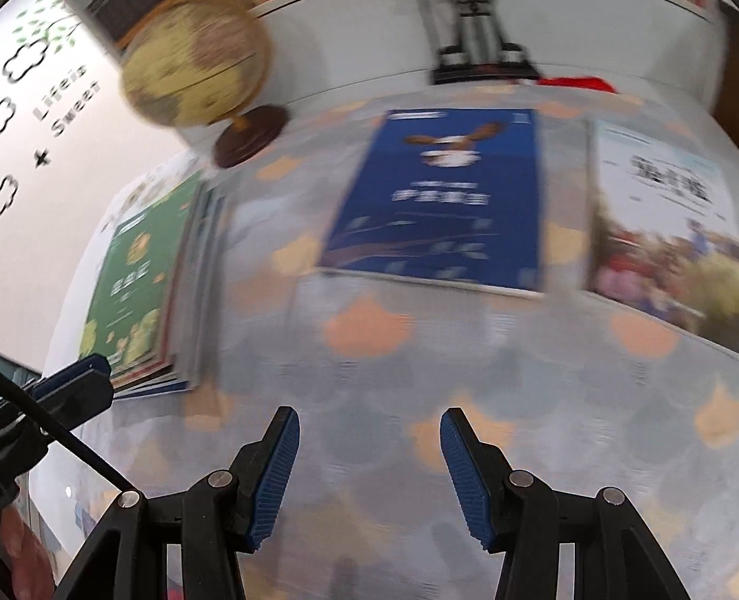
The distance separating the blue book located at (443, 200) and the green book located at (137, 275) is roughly 29 centimetres.
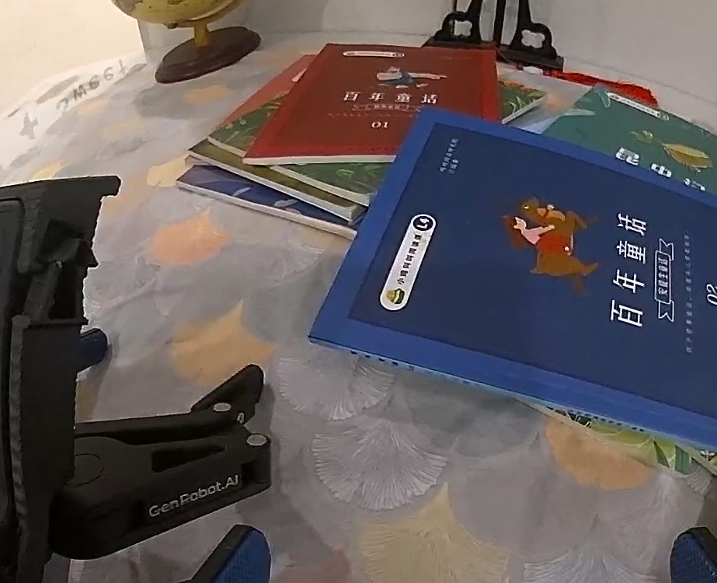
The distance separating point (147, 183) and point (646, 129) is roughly 38 centimetres.
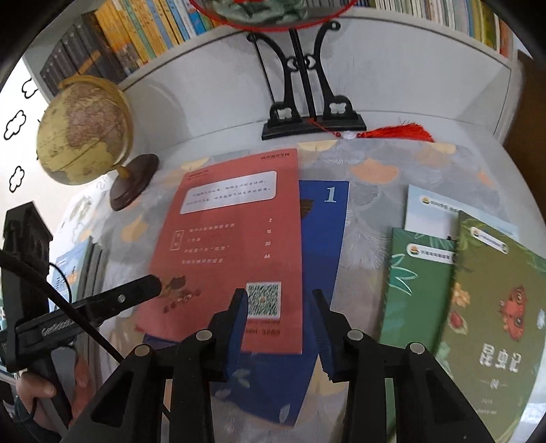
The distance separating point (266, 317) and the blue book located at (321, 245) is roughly 7 centimetres.
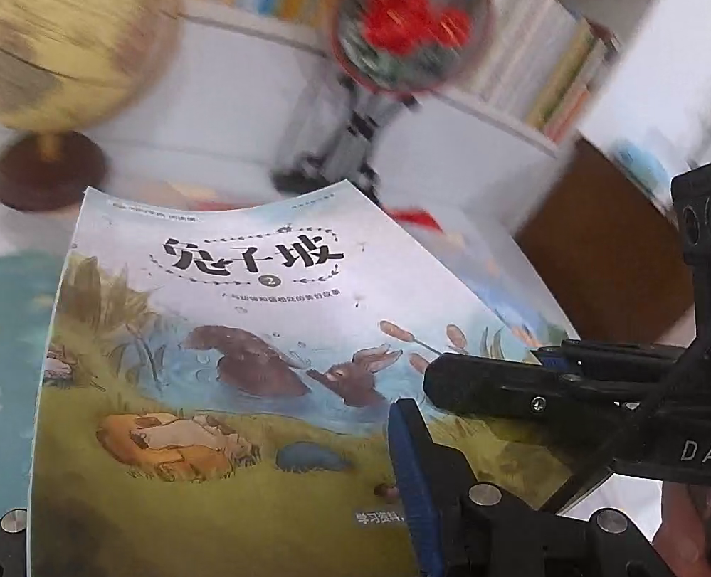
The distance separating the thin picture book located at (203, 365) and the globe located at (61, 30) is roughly 26 centimetres.
